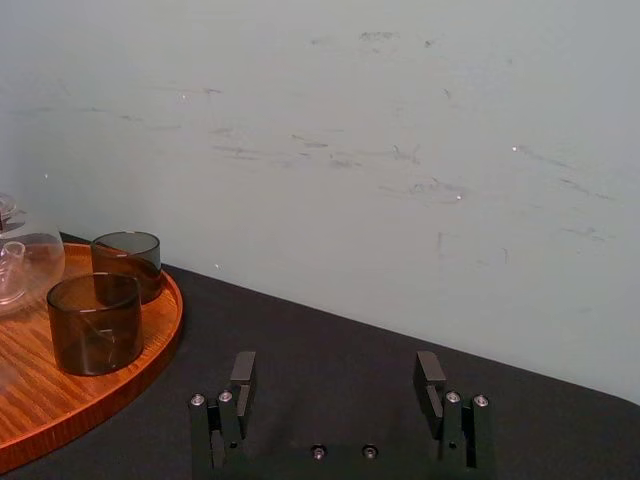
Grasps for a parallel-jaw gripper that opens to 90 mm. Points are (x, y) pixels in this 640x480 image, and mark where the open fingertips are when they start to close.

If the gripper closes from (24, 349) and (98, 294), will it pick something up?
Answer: Yes

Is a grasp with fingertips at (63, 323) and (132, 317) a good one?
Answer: No

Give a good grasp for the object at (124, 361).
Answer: [[34, 331], [154, 312]]

